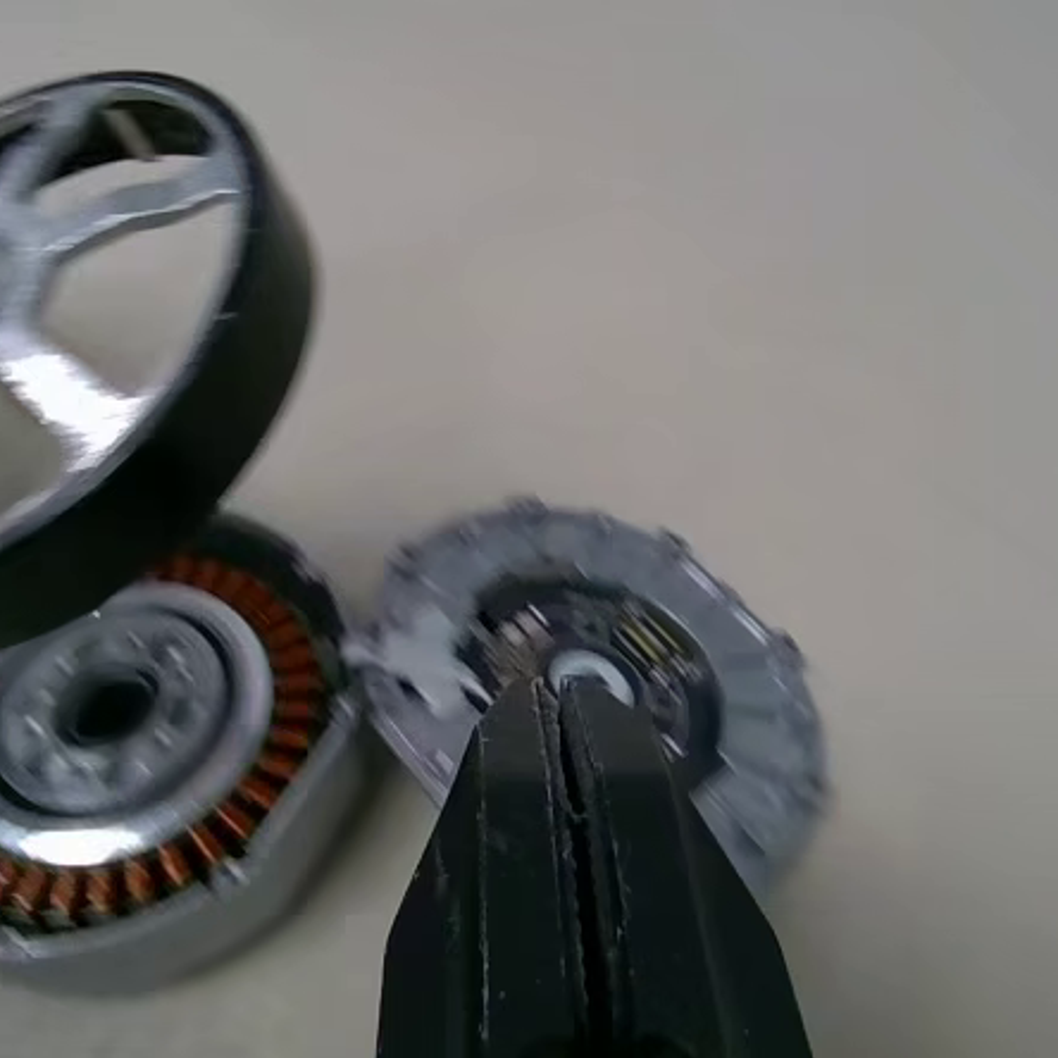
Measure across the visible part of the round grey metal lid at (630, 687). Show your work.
Real size ≈ 7.7 cm
Edge pixels: (377, 617), (820, 740)
Size in the image = √((820 - 377)² + (740 - 617)²) = 460 px
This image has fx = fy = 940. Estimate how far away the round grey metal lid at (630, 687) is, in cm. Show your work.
Depth = focal length × real size / size in the image = 940 × 7.7 / 460 = 15.7 cm
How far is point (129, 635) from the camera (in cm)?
16.4
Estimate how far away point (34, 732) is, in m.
0.151
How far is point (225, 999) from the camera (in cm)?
14.5
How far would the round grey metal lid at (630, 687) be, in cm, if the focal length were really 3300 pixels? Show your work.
Depth = focal length × real size / size in the image = 3300 × 7.7 / 460 = 55.2 cm
